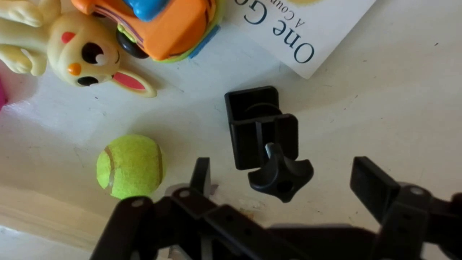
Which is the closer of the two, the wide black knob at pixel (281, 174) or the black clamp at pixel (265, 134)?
Pretty sure it's the wide black knob.

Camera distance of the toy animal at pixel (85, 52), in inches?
Estimated at 7.4 in.

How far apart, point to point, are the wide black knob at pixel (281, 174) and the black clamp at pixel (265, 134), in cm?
Roughly 4.8 cm.

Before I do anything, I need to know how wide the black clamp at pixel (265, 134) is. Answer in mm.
Best guess: 54 mm.

